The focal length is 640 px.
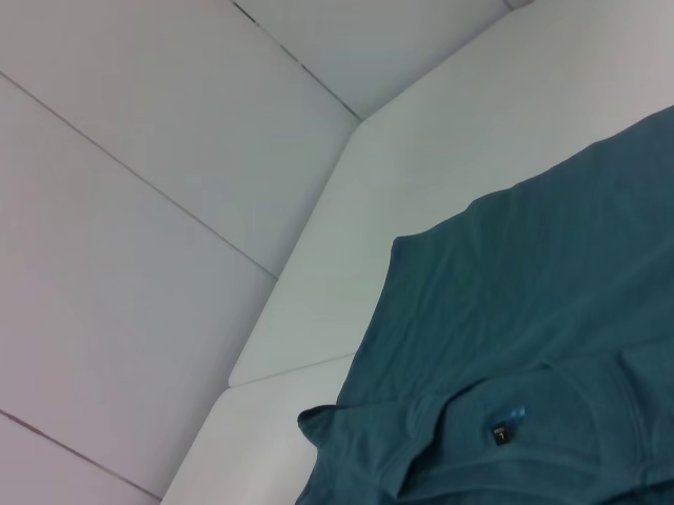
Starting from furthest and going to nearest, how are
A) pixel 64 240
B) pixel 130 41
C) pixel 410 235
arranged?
pixel 130 41 → pixel 64 240 → pixel 410 235

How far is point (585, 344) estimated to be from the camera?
0.43m

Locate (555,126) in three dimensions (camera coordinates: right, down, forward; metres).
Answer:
(0.215, -0.130, 0.651)

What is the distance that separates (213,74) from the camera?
1.09 m

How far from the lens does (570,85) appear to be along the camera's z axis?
67.9 centimetres

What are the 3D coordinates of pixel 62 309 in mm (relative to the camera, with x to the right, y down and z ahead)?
(-385, 75, 882)

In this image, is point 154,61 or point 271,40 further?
point 271,40

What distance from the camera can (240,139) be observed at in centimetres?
109.9

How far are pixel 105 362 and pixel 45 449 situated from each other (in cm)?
13.3

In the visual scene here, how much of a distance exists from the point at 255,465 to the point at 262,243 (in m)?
0.45

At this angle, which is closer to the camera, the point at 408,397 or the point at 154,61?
the point at 408,397

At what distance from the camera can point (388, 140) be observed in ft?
3.50

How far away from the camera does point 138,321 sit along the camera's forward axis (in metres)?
0.94

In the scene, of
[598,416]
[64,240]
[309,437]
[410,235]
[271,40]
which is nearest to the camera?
[598,416]

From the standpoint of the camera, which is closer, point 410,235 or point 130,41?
point 410,235

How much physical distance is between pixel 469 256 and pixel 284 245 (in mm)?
536

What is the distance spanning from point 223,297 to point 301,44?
478 mm

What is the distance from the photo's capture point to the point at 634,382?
383mm

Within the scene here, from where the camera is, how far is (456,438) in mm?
475

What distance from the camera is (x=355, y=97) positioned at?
1.22 metres

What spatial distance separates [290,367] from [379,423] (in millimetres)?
261

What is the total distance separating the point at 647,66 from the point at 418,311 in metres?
0.31

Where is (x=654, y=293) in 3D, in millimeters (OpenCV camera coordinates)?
(200, 24, 414)
